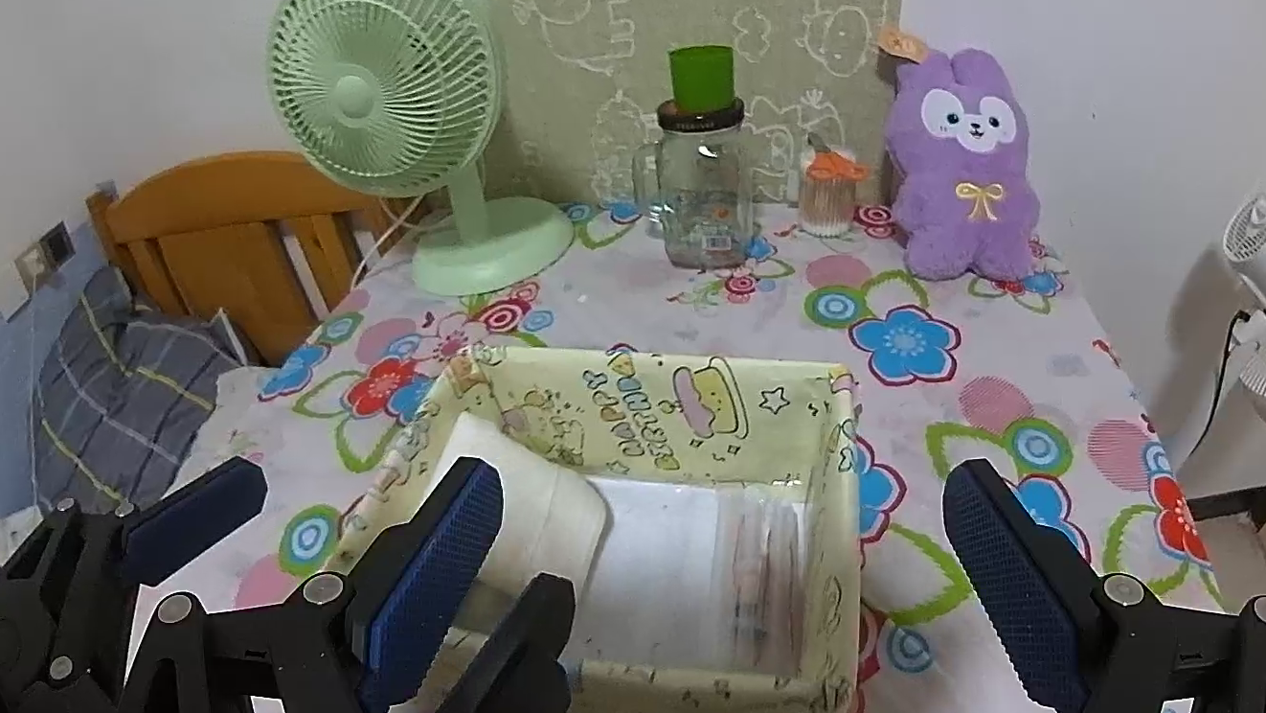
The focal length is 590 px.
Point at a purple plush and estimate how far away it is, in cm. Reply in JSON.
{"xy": [957, 132], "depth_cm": 46.1}
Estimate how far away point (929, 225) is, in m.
0.472
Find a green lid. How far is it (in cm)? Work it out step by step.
Position in the image: (702, 68)
Edges: (672, 82), (732, 75)
Size in the image = √((732 − 672)² + (82 − 75)²) = 60 px
Actual size ≈ 4.7 cm
Depth = focal length × actual size ÷ size in the image = 590 × 4.7 ÷ 60 = 46.2 cm
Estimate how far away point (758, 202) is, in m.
0.624
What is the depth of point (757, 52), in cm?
54.0
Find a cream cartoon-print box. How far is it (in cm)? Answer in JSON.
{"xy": [606, 414], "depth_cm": 28.5}
